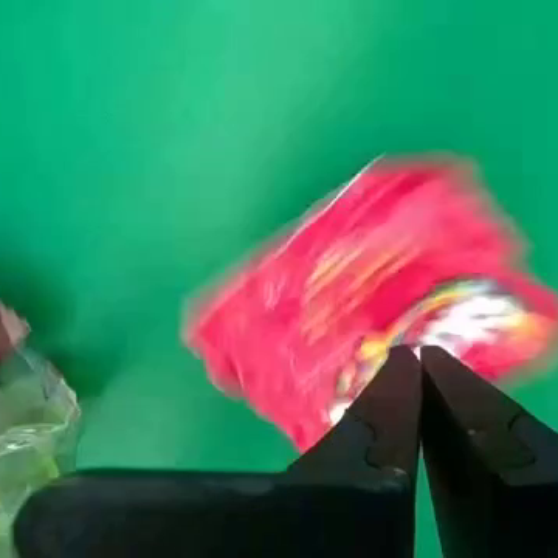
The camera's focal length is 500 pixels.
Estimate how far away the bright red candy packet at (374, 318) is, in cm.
13.3
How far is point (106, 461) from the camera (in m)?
0.134
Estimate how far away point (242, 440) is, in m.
0.137
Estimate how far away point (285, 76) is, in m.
0.125
